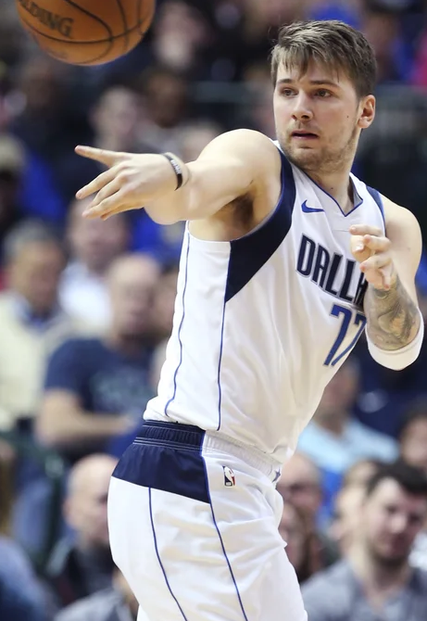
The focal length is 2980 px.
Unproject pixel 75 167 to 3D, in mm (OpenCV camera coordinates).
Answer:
(-1001, -1038, 21668)

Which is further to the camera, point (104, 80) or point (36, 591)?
point (104, 80)

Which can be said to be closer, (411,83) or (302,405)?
(302,405)

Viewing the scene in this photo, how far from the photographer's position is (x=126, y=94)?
21249 mm

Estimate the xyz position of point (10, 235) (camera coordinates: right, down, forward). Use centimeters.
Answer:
(-136, -50, 2005)

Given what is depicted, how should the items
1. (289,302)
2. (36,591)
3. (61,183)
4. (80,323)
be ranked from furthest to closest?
1. (61,183)
2. (80,323)
3. (36,591)
4. (289,302)

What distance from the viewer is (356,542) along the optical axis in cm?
1419

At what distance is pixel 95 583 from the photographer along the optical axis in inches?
580

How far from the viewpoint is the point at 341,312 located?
29.3 feet

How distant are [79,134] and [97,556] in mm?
8130

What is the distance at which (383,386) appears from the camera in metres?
19.1

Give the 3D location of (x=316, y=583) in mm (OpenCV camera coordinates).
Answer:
(474, 1259, 13762)

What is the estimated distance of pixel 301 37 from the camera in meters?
8.58

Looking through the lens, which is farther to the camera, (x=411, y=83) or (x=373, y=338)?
(x=411, y=83)

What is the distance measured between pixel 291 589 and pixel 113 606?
196 inches

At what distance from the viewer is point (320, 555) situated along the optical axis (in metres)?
15.1

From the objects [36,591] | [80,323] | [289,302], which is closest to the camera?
[289,302]

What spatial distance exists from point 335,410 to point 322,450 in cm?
27

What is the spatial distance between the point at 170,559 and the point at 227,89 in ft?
49.2

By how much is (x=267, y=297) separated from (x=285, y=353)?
8.6 inches

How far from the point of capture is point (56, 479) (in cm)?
1566

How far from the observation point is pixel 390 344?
9.05 m

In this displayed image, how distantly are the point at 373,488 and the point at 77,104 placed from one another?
9.23 meters
